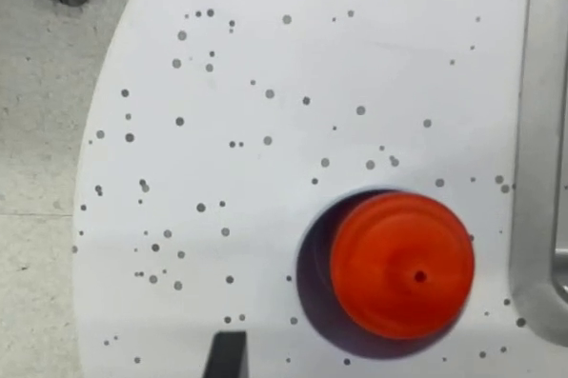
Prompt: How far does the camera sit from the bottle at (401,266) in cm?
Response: Around 15.5 centimeters

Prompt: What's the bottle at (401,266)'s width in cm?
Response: Around 3.3 centimeters

